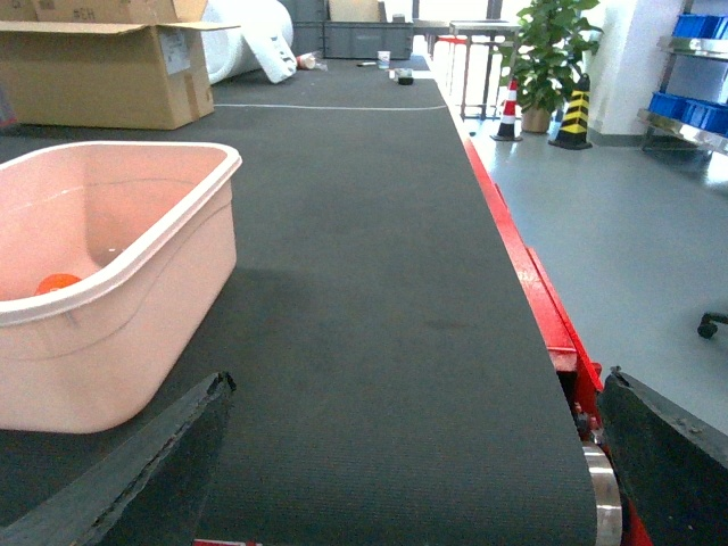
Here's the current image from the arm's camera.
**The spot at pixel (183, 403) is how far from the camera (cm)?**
Estimated at 8.9 centimeters.

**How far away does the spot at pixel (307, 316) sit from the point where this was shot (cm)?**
Around 48.9 centimeters.

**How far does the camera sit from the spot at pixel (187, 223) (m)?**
About 0.387 meters from the camera.

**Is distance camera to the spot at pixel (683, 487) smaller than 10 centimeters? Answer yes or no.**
yes

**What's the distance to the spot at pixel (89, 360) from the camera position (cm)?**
Around 29.8 centimeters.

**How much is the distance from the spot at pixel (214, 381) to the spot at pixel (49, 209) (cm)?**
About 52.6 centimeters apart.

